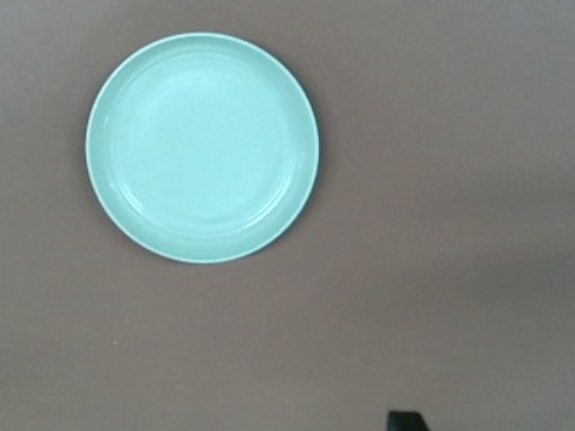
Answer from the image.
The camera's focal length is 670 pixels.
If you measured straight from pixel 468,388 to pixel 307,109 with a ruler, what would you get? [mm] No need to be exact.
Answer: 312
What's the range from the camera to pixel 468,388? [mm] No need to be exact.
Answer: 660
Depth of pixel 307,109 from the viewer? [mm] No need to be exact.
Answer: 565
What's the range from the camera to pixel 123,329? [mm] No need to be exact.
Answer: 630
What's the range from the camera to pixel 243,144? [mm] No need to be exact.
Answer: 588
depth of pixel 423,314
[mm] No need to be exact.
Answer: 640
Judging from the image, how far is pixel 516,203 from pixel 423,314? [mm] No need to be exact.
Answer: 132
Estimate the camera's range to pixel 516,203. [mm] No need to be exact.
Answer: 620
